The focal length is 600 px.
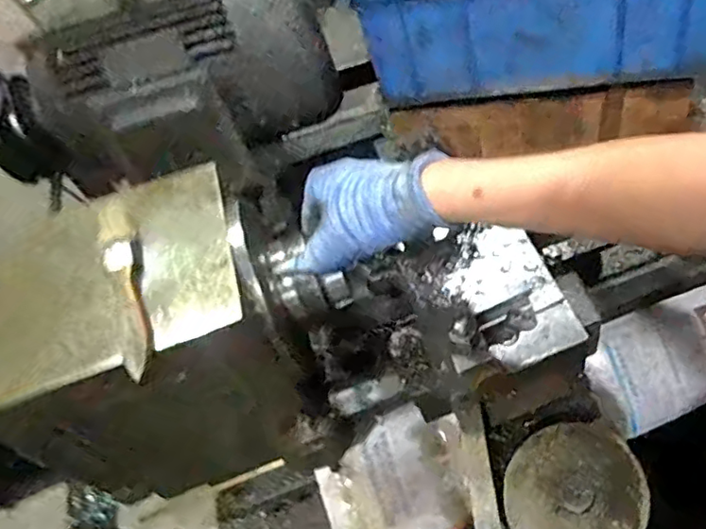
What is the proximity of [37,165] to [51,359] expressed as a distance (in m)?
0.442

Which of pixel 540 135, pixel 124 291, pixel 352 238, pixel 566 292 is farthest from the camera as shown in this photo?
pixel 540 135

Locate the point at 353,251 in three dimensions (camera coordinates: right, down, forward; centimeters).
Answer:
(0.4, -0.8, 39.5)

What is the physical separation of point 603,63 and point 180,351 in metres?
0.496

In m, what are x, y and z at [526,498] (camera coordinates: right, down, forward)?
(0.123, 0.164, 0.402)

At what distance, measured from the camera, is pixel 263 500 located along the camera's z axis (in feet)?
2.069

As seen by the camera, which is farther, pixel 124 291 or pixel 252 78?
pixel 252 78

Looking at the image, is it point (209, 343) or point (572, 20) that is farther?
point (572, 20)

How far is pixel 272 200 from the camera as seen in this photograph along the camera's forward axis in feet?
2.537

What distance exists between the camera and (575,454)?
1.335 feet

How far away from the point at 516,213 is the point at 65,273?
12.23 inches

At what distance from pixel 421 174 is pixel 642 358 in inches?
14.53

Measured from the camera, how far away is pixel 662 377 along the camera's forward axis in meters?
0.573

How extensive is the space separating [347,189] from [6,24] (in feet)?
2.321

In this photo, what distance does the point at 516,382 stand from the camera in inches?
18.12

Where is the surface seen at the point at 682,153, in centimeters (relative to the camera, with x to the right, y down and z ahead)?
(18.0, -6.1, 29.6)

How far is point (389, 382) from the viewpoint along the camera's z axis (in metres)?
0.541

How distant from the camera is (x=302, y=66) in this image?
69.7cm

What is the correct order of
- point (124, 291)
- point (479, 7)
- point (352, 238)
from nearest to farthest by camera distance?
1. point (352, 238)
2. point (124, 291)
3. point (479, 7)

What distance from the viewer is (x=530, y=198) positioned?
0.339 metres

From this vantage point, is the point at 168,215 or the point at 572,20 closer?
the point at 168,215

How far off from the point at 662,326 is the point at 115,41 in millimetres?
648

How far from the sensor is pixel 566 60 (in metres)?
0.601
